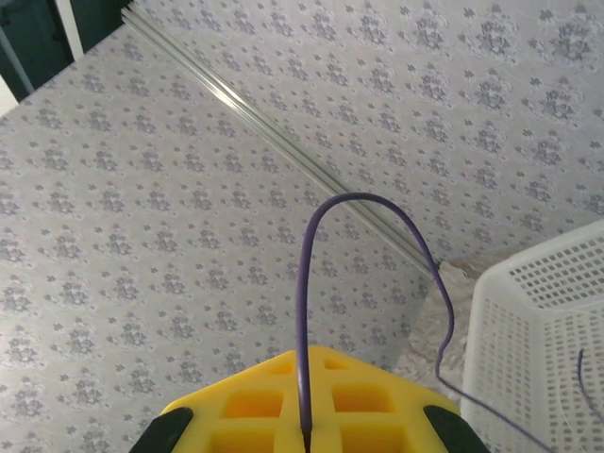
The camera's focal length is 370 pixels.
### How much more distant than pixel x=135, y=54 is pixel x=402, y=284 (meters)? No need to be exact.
Around 0.13 metres.

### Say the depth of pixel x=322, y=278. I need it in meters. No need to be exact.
Around 0.86 metres.

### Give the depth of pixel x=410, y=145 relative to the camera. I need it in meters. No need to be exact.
Around 0.70 metres.

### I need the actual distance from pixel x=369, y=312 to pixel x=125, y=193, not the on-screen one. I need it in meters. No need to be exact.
Around 0.60 metres.

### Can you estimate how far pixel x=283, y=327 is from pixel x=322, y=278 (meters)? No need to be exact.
Around 0.14 metres.

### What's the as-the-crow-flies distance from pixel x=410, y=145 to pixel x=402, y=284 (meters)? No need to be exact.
Around 0.39 metres.

